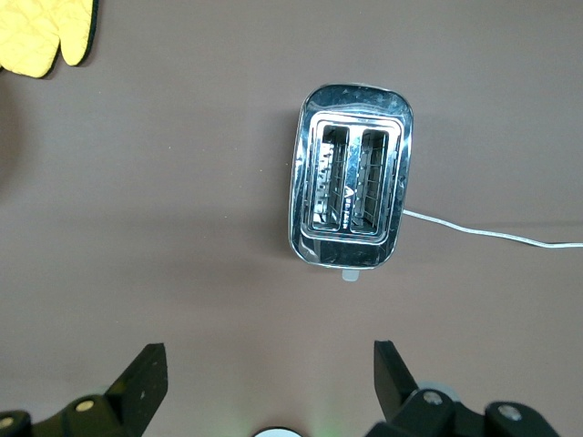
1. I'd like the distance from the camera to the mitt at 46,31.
Looks like 60.8 cm.
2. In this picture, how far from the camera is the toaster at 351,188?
Looks like 47.6 cm.
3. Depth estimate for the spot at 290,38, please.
Looks like 61.9 cm.
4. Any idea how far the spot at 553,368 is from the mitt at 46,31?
It comes to 114.2 cm.
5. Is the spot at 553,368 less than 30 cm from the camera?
no
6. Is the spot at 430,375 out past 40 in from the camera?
no
